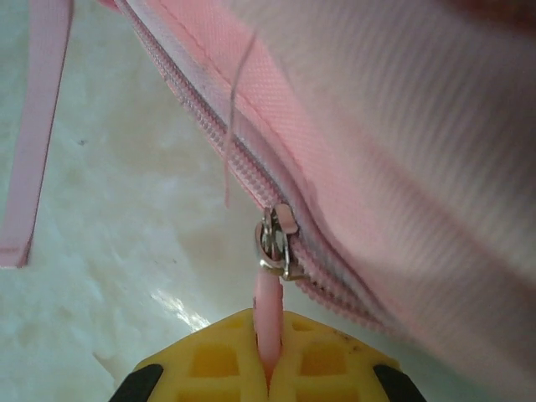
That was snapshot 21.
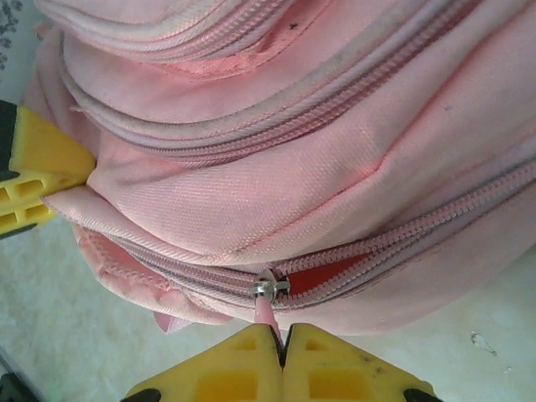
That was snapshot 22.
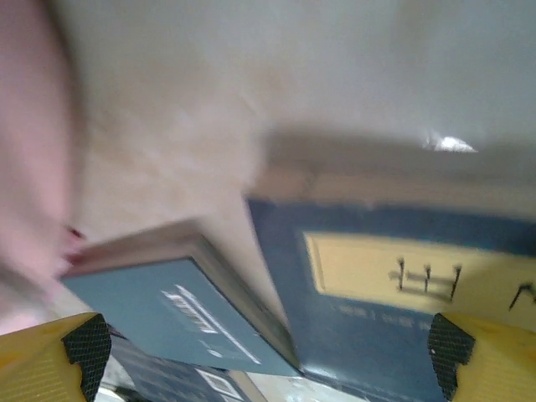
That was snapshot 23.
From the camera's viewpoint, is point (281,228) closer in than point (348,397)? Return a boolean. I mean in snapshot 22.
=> False
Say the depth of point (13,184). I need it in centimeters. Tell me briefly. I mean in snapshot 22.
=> Point (13,184) appears at a camera distance of 16.2 cm.
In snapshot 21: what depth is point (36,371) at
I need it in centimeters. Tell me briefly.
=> Along the camera's viewing axis, point (36,371) is 18.2 cm out.
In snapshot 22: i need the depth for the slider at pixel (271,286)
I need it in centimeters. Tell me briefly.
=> The depth of the slider at pixel (271,286) is 10.7 cm.
